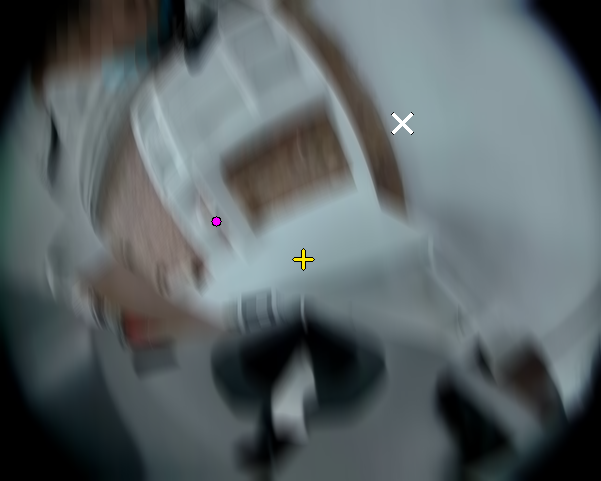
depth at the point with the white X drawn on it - 0.502 m.
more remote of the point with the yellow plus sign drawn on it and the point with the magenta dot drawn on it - The point with the magenta dot drawn on it.
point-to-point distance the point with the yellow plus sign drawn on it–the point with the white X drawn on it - 0.817 m.
